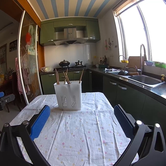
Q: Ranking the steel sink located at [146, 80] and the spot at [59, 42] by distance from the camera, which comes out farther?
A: spot at [59, 42]
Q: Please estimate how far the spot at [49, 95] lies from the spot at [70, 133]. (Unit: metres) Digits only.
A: 0.474
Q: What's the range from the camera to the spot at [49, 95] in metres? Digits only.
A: 0.656
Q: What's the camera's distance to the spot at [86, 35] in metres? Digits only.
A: 1.967
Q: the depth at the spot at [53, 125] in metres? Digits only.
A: 0.307
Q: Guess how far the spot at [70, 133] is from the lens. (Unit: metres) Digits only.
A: 0.265
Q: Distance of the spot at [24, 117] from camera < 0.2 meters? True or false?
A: False.
